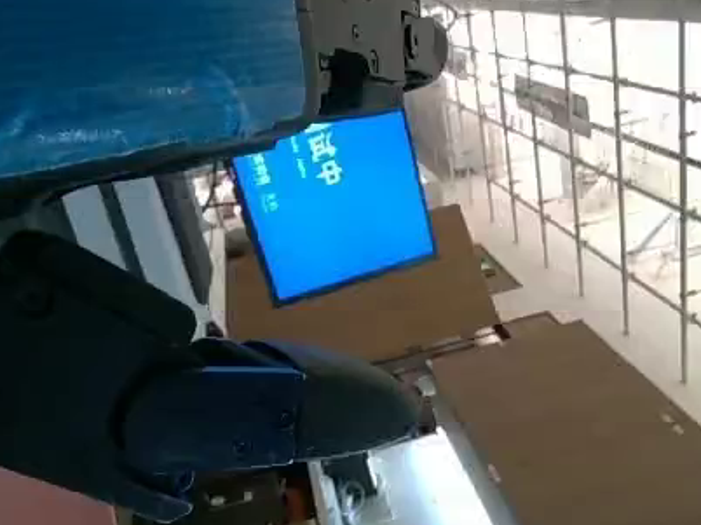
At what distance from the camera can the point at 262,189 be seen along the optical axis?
125.4 cm

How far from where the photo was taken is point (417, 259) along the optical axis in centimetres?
134.7

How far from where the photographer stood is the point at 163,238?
3.608ft

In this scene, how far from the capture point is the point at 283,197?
1.265 meters

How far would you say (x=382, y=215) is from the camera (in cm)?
130.8

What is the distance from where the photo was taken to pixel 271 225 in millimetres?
1279

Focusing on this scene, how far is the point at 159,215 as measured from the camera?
1107 mm

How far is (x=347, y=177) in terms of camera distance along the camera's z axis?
1273mm

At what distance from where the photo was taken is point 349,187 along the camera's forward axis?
1280 millimetres
